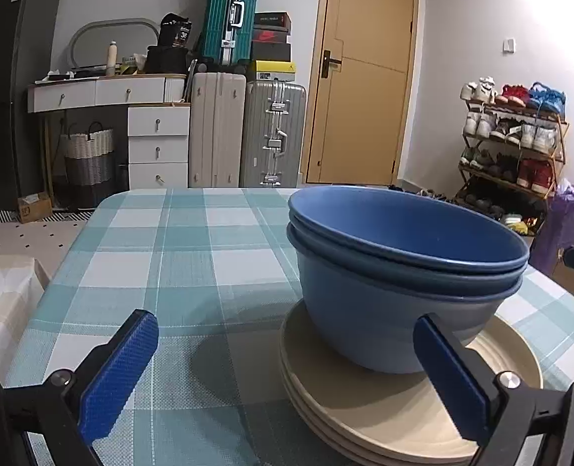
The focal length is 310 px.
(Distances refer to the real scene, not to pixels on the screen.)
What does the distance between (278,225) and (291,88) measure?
1582mm

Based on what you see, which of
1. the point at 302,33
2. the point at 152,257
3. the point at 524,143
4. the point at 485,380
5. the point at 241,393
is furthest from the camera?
the point at 302,33

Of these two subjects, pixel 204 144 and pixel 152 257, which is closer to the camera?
pixel 152 257

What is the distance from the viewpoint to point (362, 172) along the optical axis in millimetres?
3041

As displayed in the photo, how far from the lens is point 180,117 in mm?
1770

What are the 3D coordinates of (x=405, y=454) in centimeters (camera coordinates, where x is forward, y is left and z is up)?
(10.9, -5.7, -10.7)

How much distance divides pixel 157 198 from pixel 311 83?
7.665 ft

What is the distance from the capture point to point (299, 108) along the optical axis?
6.169 ft

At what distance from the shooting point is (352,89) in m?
2.639

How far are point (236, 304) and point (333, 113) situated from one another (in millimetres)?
2719

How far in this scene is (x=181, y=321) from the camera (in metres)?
0.280

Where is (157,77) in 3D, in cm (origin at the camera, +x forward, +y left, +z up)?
(165.5, 83.6, 99.9)

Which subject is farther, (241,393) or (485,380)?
(241,393)

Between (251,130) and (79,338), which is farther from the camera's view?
(251,130)

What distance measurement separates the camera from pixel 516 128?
5.205 feet

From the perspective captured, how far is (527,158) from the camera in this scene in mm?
1598

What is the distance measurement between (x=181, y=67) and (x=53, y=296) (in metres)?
1.844

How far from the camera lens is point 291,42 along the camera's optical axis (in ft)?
7.568

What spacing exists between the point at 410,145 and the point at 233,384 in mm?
3356

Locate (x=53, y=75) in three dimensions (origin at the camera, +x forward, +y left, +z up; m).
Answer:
(1.479, 1.670, 1.109)

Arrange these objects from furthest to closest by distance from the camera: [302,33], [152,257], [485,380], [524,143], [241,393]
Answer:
[302,33] > [524,143] > [152,257] > [241,393] > [485,380]

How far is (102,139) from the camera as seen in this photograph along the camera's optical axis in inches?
68.80

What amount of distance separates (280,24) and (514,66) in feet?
6.351
